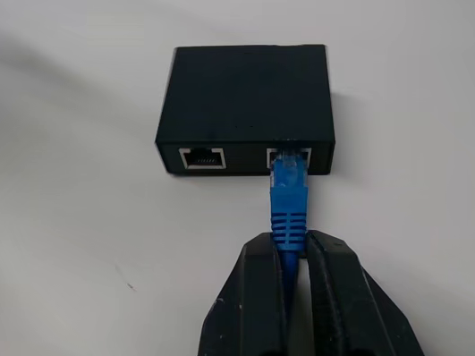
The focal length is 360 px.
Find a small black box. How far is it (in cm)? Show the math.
Pixel: (241, 104)
Edges: (161, 111), (331, 109)
Apparent size = √((331 - 161)² + (111 - 109)²) = 170 px
Physical size ≈ 5.5 cm
Depth = focal length × physical size / apparent size = 360 × 5.5 / 170 = 11.6 cm
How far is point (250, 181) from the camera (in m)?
0.123
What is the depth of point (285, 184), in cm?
10.8
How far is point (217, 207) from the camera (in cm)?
11.9
